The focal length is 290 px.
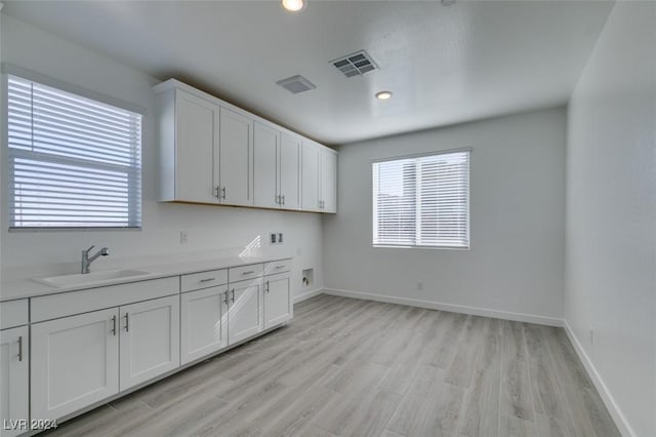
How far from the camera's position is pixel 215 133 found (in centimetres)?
304

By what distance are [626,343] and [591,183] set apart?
136 centimetres

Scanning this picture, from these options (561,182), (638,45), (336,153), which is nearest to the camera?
(638,45)

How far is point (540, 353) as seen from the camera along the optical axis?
114 inches

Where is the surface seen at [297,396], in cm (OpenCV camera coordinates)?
(-23, 134, 219)

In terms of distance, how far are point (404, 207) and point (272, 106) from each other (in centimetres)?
254

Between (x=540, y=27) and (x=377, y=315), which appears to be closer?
(x=540, y=27)

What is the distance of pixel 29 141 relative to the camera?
2123mm

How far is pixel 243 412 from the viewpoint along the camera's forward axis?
78.8 inches

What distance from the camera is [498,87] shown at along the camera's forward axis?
3.10 metres

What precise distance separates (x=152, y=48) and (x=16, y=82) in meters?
0.94

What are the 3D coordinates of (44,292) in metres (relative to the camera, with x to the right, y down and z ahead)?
(-1.68, 0.44, 1.73)

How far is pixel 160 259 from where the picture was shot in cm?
284

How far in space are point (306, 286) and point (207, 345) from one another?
2.52 m

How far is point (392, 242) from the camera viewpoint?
4809 mm

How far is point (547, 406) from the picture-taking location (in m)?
2.08

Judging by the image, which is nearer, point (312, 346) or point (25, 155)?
point (25, 155)

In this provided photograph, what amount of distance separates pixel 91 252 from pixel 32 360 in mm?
915

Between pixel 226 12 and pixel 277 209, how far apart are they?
253 cm

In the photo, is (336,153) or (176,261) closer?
(176,261)

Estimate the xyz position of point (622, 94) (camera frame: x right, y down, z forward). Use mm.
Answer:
(1878, -787, 1854)

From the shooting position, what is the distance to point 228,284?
286 cm

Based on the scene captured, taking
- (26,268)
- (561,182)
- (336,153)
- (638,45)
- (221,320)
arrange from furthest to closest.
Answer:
(336,153) > (561,182) > (221,320) > (26,268) > (638,45)
